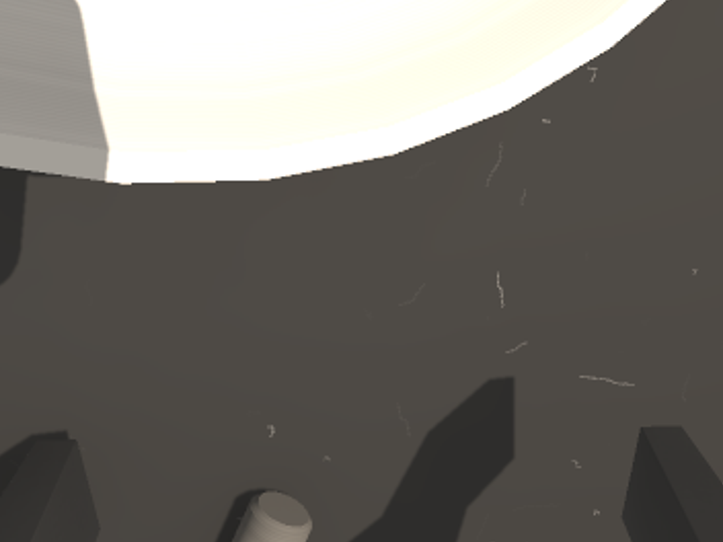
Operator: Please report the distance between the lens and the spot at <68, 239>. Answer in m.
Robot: 0.102 m.
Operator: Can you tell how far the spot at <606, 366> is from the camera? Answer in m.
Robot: 0.144 m.
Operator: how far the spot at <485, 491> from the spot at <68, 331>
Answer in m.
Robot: 0.082 m.
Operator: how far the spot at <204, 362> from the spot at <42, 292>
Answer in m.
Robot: 0.025 m.
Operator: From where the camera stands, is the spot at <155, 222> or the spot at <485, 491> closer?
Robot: The spot at <155, 222>.
